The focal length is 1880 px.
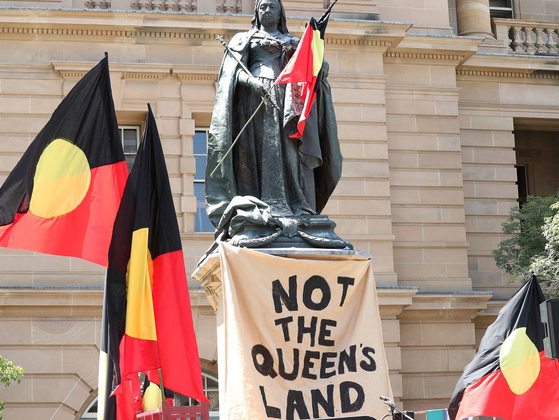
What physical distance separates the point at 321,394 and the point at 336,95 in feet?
94.4

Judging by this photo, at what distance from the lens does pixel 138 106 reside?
40.8 metres

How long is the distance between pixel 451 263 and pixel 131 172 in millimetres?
28004

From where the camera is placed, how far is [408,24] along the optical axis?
42000 millimetres

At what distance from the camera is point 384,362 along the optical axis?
558 inches

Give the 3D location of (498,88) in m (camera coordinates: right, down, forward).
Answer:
(5.44, -3.01, 46.59)

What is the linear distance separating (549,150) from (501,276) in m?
8.55

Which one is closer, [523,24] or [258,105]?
[258,105]

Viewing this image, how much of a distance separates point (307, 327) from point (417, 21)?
31.4 metres

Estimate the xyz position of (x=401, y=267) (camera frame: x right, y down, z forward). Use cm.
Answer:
(274, 128, 4209)

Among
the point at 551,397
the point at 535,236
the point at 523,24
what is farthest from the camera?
the point at 523,24

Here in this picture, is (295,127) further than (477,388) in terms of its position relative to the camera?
No

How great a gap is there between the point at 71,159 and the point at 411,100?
29035 millimetres

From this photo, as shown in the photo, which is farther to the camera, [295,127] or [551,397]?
[551,397]

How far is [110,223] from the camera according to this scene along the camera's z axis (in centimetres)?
1502

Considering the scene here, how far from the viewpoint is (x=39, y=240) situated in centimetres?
1466

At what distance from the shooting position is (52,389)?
125ft

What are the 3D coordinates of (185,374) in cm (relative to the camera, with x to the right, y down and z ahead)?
(-71, 124, 1415)

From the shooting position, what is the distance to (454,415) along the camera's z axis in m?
21.7

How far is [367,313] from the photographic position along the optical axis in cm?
1429

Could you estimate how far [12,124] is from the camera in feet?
132

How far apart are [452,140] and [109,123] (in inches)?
1136

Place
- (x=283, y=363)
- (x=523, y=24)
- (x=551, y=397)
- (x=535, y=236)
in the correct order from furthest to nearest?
(x=523, y=24)
(x=535, y=236)
(x=551, y=397)
(x=283, y=363)
